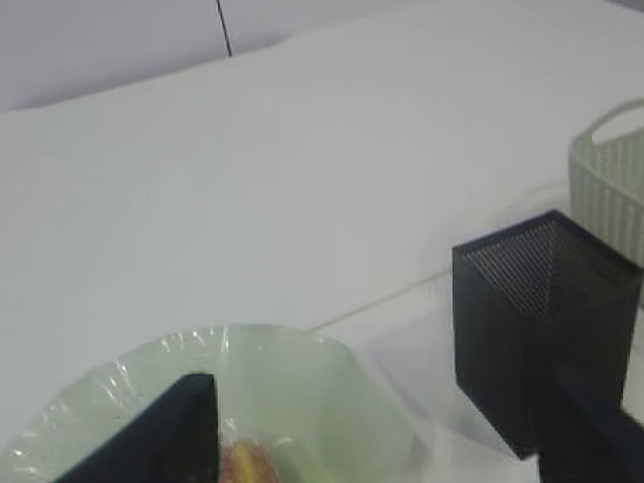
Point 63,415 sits 40 cm from the camera.
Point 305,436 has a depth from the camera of 41 cm.
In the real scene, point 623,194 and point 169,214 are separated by 41 cm, point to point.
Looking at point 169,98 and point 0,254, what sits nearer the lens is point 0,254.
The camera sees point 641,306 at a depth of 46 cm.
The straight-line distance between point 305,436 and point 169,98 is 59 cm.
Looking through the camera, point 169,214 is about 66 cm away.
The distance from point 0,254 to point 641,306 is 54 cm.
